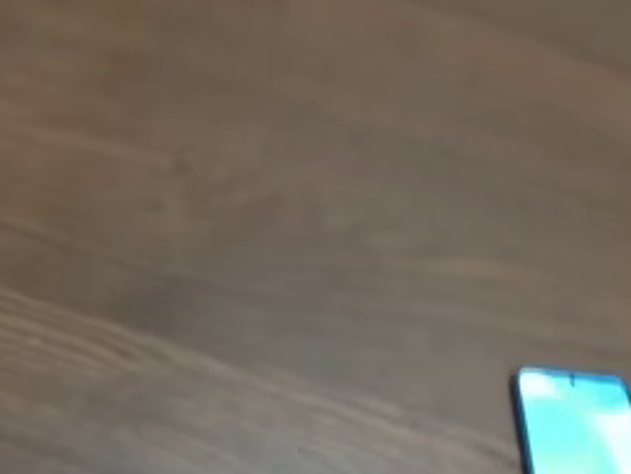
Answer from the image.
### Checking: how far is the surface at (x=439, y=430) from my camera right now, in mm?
Approximately 458 mm.

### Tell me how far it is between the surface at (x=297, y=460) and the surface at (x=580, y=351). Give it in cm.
Roughly 20.4 cm.

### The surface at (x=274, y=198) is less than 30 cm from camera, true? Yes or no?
no

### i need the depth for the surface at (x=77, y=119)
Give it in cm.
Close to 50.6 cm.

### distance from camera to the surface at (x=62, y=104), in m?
The depth is 0.509 m.

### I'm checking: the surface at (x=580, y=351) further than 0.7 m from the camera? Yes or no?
no

